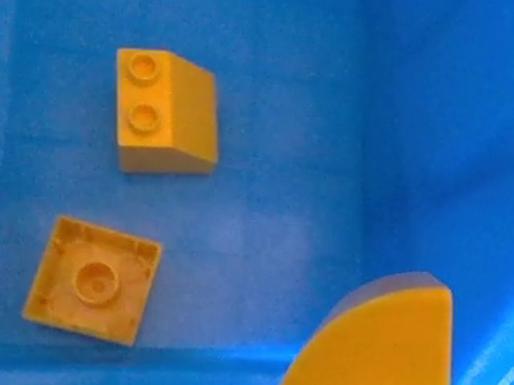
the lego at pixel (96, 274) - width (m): 0.032
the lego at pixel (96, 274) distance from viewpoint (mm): 191
